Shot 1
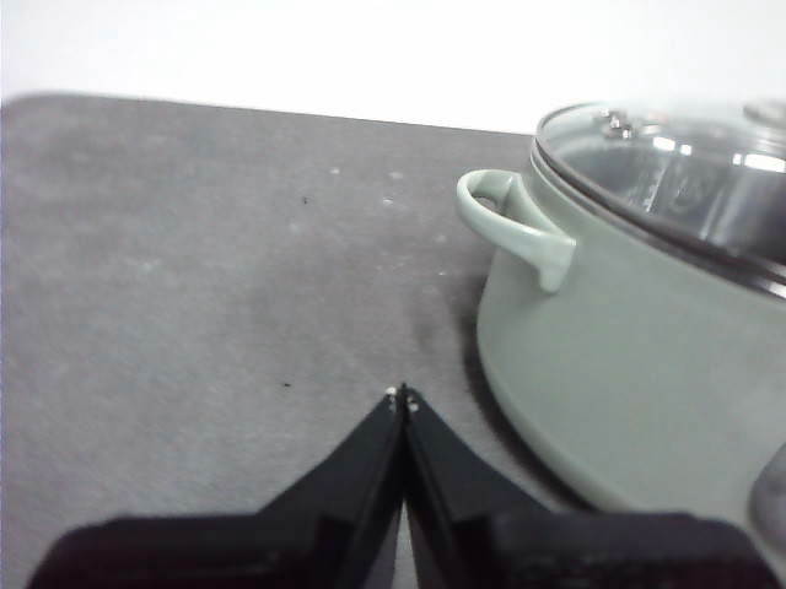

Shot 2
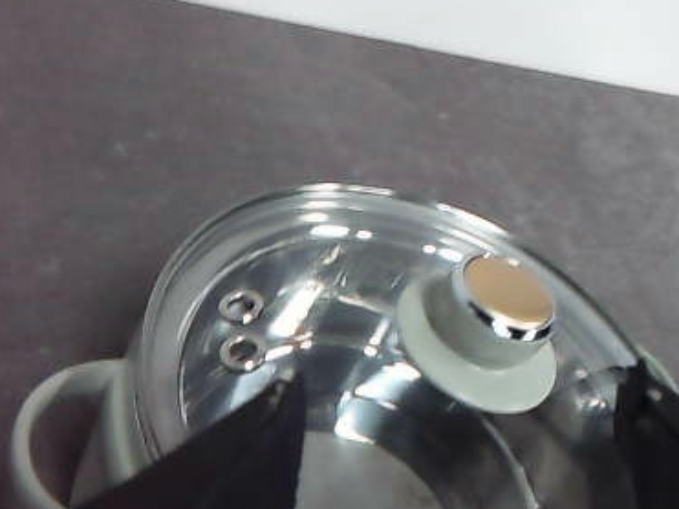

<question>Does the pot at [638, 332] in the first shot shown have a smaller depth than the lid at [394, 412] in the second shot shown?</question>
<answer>Yes.</answer>
